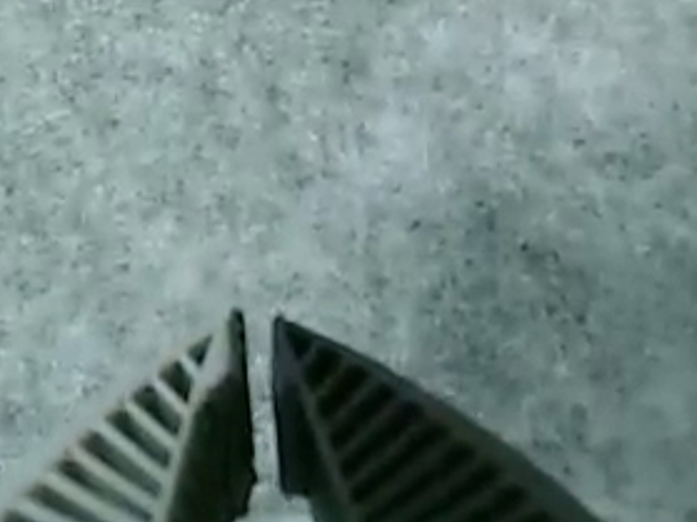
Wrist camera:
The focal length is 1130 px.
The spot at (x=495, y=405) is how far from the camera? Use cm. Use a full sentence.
The spot at (x=495, y=405) appears at a camera distance of 15.9 centimetres.
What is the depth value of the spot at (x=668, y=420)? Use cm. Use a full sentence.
The distance between the camera and the spot at (x=668, y=420) comes out to 15.4 centimetres.
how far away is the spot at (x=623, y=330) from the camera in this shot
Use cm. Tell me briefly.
The depth of the spot at (x=623, y=330) is 15.6 centimetres.
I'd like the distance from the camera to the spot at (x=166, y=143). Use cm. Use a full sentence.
Measured from the camera, the spot at (x=166, y=143) is 17.5 centimetres away.
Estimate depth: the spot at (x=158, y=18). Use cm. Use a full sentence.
The z-distance from the camera to the spot at (x=158, y=18) is 17.8 centimetres.
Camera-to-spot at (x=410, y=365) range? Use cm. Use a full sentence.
The estimated depth of the spot at (x=410, y=365) from the camera is 16.2 centimetres.
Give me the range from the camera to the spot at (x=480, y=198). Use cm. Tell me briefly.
The depth of the spot at (x=480, y=198) is 16.3 centimetres.
